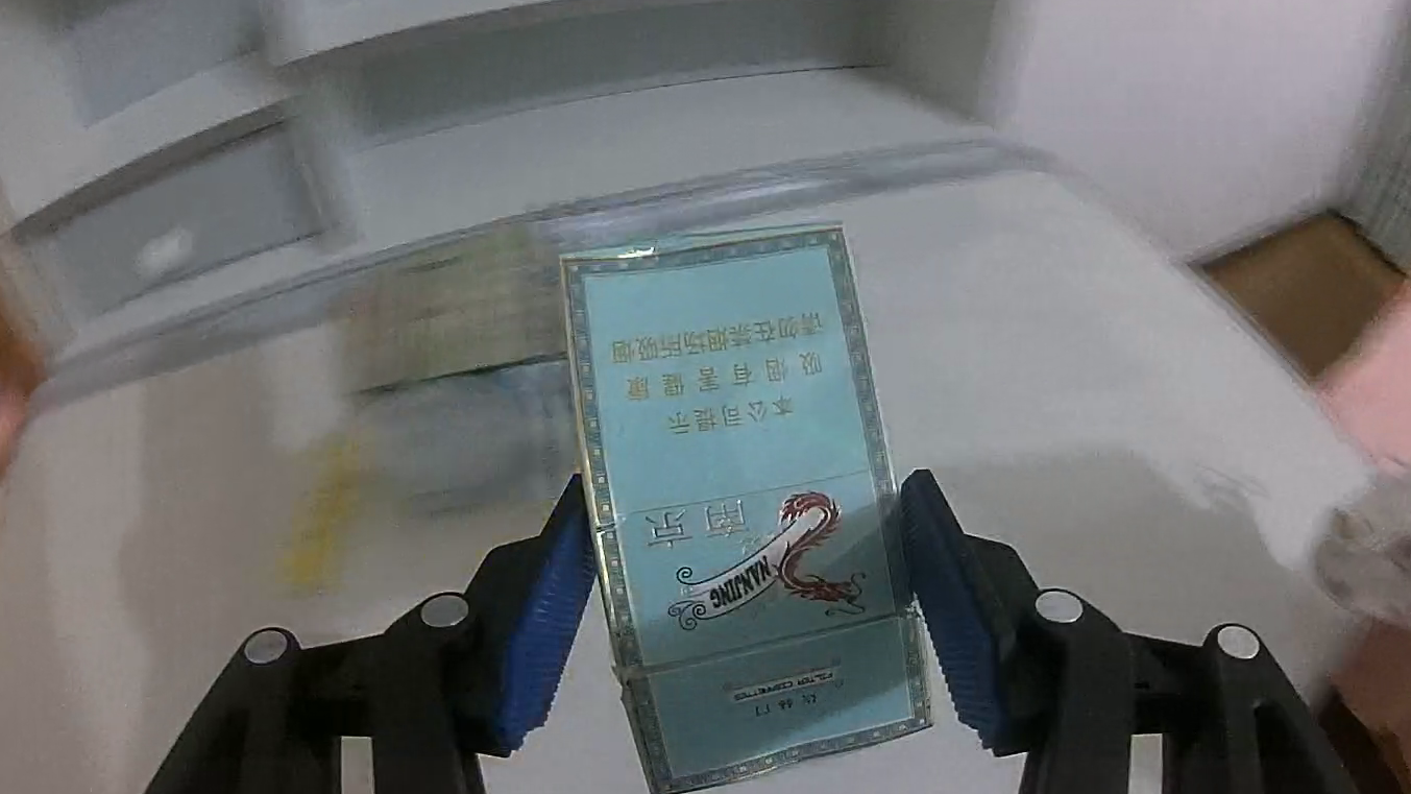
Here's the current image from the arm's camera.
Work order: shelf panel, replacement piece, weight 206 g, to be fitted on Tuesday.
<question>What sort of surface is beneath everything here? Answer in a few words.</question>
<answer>A smooth white tabletop</answer>
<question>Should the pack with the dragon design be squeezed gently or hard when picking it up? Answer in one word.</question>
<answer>Gently</answer>
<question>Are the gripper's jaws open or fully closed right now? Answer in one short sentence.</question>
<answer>The jaws are partly open, with the pack between them.</answer>
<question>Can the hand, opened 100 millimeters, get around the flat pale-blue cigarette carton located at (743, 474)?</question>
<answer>yes</answer>
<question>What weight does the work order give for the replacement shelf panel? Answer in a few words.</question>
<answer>206 g</answer>
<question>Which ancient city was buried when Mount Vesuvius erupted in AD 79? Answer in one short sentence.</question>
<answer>The Roman city of Pompeii was buried by the eruption.</answer>
